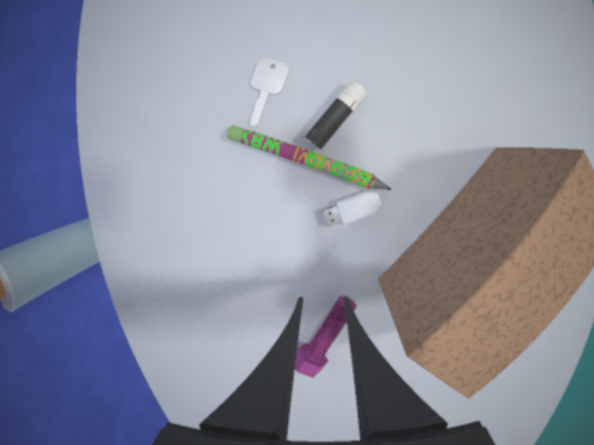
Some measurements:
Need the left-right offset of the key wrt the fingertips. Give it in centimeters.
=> 3.9 cm left
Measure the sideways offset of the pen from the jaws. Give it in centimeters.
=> 1.2 cm left
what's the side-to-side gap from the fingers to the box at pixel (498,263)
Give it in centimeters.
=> 8.1 cm right
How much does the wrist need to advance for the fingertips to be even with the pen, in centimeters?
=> 3.1 cm
